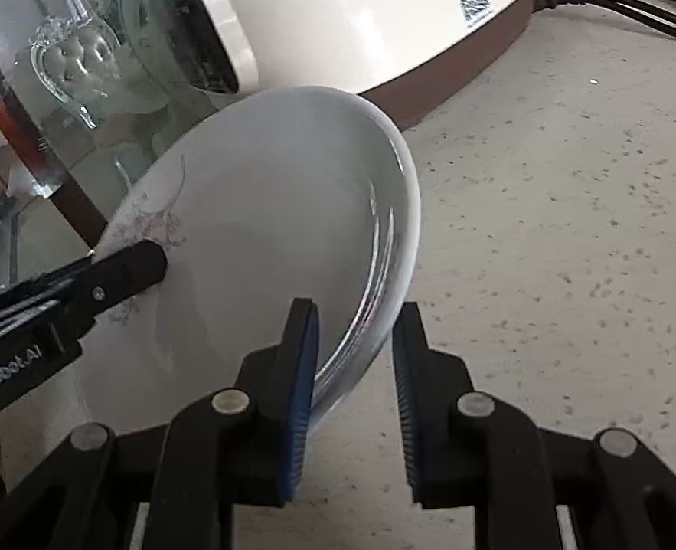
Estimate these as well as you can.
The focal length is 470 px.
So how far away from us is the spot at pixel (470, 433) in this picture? 2.8 inches
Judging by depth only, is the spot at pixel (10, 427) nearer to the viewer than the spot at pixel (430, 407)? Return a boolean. false
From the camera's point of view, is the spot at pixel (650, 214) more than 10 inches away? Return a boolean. false
